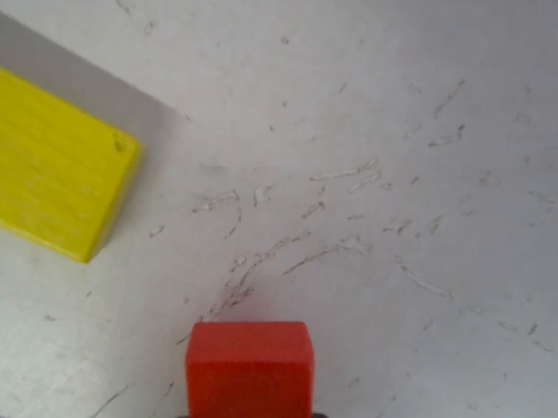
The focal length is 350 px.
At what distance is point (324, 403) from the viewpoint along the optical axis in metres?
0.11

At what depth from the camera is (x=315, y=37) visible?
9.7cm

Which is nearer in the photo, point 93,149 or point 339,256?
point 93,149

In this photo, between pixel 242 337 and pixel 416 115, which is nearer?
pixel 242 337

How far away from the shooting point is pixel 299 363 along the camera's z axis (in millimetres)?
76

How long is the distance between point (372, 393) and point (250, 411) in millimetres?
53

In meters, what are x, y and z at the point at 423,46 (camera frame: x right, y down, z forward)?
(0.039, -0.041, 0.105)

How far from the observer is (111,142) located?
0.07 m

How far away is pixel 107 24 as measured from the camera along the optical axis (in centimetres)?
8.3

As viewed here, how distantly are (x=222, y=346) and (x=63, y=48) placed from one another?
0.07 meters

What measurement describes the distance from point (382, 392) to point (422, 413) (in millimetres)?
17

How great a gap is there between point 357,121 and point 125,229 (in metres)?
0.07

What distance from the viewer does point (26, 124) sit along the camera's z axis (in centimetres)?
6.8

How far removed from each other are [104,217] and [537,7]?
0.429 feet

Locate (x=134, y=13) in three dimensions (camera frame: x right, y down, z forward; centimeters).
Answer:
(-3.5, -4.3, 8.5)

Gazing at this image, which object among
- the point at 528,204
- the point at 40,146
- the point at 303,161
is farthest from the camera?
the point at 528,204

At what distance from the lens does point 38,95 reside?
0.225ft

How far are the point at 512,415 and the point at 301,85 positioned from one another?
0.13 metres

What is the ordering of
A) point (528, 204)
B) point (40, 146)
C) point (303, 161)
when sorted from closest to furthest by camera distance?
point (40, 146) < point (303, 161) < point (528, 204)

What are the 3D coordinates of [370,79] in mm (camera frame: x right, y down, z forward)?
(24, -33, 102)

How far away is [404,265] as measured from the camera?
11.0 cm

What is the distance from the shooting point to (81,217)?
0.07m
